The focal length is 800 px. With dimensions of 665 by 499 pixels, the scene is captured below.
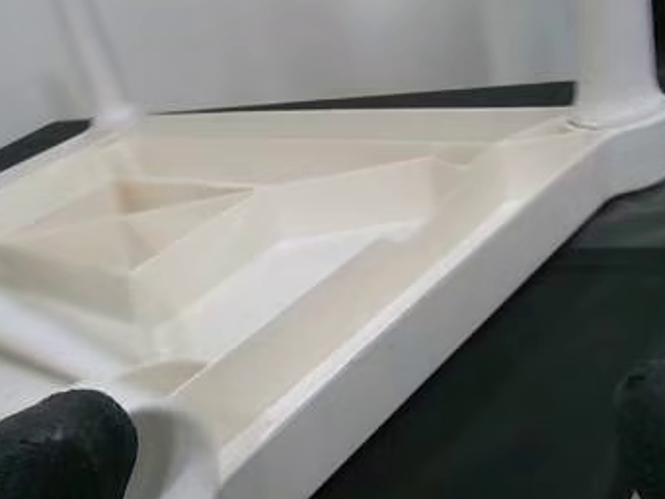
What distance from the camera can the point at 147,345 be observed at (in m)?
0.377

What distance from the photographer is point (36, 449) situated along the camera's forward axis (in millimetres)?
78

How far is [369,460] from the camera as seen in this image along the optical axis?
0.964ft

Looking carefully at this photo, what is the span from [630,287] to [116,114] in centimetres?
50.9

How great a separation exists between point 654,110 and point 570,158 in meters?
0.051

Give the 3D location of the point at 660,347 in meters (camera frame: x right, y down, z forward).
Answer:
(0.136, 0.041, 0.328)

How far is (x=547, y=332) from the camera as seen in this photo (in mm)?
357

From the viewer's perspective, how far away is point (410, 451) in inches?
11.69

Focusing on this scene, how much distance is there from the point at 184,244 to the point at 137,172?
0.815 feet

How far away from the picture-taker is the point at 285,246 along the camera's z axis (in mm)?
450

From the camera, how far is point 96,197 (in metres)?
0.617

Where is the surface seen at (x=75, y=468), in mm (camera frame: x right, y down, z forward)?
(-27, 23, 80)

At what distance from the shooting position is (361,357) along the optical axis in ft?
0.918

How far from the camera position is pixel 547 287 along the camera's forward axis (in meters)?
0.394

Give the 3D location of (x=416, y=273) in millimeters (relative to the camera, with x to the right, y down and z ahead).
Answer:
(35, 10, 331)
